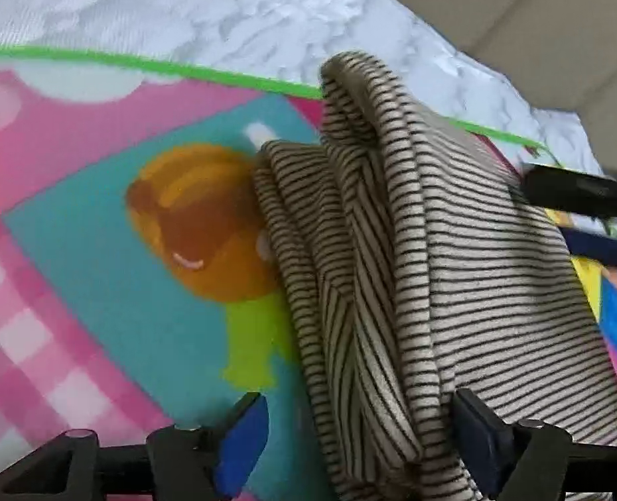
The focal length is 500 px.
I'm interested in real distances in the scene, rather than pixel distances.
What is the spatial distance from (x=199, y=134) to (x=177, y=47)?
8.4cm

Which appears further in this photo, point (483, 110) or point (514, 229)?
point (483, 110)

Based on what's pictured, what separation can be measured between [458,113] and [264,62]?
0.216 meters

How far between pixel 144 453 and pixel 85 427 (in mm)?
50

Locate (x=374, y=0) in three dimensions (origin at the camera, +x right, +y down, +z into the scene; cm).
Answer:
(6.9, -28.7, 51.2)

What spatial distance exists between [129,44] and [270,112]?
0.093 m

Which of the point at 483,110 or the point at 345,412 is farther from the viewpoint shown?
the point at 483,110

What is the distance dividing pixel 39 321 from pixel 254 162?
0.129 metres

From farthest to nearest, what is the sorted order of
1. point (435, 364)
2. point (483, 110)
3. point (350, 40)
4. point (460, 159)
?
point (483, 110), point (350, 40), point (460, 159), point (435, 364)

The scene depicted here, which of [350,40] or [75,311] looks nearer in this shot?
[75,311]

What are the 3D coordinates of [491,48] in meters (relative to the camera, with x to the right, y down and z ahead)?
(0.232, -0.269, 0.580)

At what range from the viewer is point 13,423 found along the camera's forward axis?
0.377ft

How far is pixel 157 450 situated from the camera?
8.6 cm

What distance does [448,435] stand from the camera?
123 mm

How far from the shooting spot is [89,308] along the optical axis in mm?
152

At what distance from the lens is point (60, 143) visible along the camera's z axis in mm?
180

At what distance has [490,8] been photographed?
0.546 metres

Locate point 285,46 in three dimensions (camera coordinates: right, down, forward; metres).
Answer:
(-0.019, -0.151, 0.345)

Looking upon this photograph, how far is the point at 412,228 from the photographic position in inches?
5.24

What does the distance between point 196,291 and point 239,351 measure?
27 mm

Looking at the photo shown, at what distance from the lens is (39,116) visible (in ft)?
0.593

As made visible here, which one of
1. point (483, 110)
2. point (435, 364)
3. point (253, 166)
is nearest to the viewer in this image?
point (435, 364)

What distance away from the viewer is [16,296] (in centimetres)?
13.8
